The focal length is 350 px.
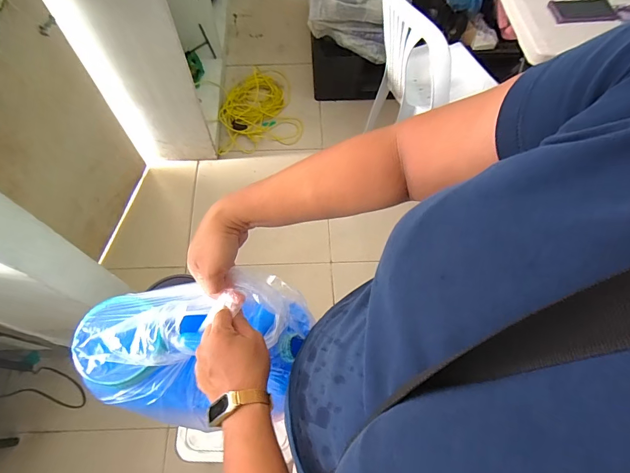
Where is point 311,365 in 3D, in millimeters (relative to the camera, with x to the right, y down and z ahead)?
(-4, 132, 353)

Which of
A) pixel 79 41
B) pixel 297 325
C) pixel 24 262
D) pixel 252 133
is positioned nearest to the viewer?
pixel 297 325

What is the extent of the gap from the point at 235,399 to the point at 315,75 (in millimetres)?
1931

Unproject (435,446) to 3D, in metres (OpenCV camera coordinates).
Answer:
(0.052, 0.091, 0.150)

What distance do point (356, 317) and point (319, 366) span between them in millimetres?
61

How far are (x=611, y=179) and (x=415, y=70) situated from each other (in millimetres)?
1497

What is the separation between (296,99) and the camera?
186.9 centimetres

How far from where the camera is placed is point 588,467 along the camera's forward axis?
0.381 feet

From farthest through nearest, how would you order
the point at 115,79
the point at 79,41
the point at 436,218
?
the point at 115,79 > the point at 79,41 > the point at 436,218

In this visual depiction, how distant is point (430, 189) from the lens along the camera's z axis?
335 millimetres

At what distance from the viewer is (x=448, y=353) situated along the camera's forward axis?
19.0 centimetres

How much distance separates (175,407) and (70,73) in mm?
1184

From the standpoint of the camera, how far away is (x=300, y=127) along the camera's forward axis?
1.812m

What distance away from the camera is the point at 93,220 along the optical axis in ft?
4.437

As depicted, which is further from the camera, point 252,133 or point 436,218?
point 252,133

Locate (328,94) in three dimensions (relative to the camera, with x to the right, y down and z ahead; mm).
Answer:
(70, -794, 2053)

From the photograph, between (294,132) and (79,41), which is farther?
(294,132)

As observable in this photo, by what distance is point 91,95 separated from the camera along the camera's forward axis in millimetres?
1257

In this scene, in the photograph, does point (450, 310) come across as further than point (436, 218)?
No

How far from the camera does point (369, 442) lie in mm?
171

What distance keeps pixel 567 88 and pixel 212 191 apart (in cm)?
151.9

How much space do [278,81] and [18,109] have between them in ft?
4.002

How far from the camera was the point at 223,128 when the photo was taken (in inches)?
68.47
